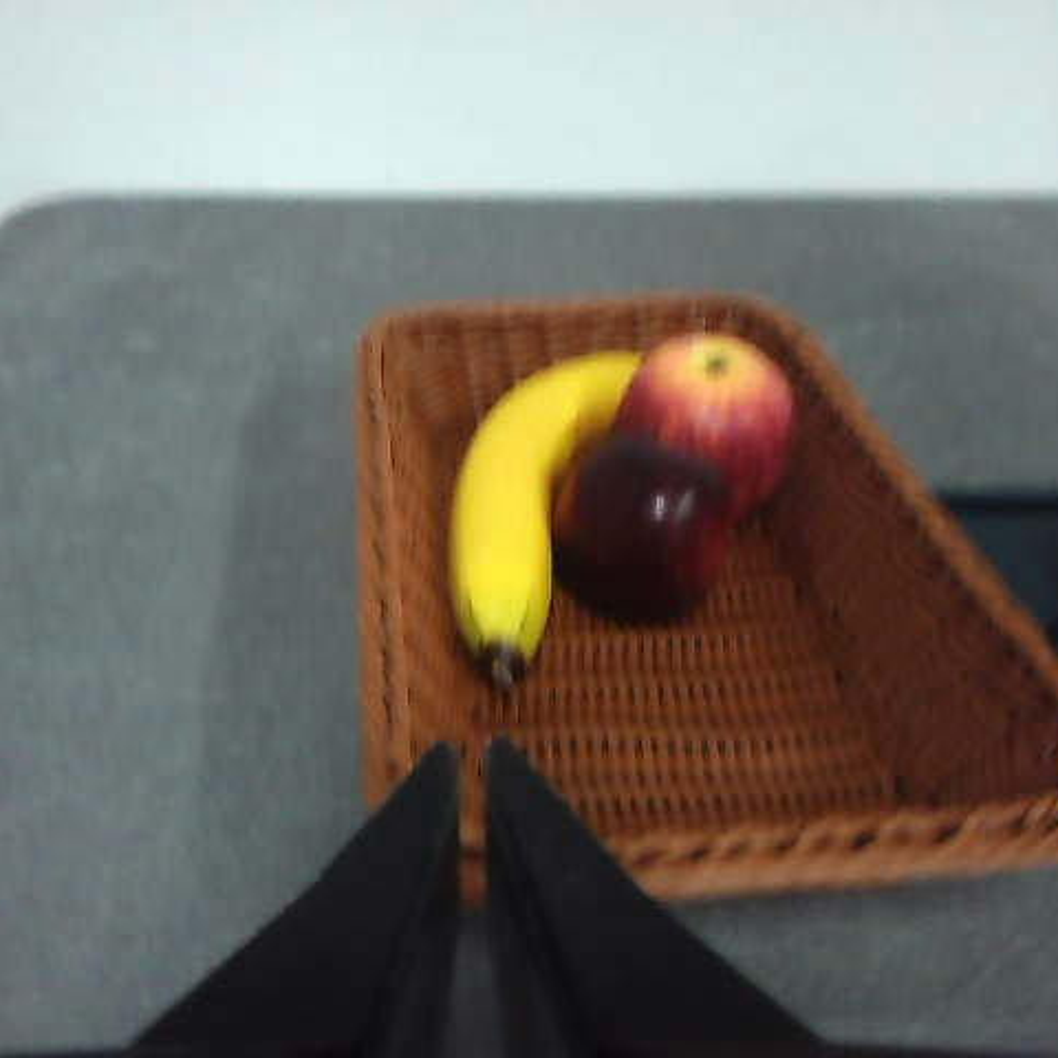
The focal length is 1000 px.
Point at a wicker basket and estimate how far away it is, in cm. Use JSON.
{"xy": [724, 664], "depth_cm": 35.1}
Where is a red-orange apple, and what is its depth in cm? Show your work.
Position in the image: (715, 406)
Edge pixels: (645, 357), (788, 464)
Size in the image = sqrt((788 - 645)^2 + (464 - 357)^2) = 179 px
Physical size: about 6.8 cm
Depth = focal length * physical size / size in the image = 1000 * 6.8 / 179 = 38.0 cm
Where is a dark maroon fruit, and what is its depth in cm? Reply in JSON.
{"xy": [642, 530], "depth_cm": 33.4}
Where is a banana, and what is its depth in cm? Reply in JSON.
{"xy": [512, 505], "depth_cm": 35.5}
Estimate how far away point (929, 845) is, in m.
0.238
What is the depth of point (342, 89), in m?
0.663
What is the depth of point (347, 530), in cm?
42.2
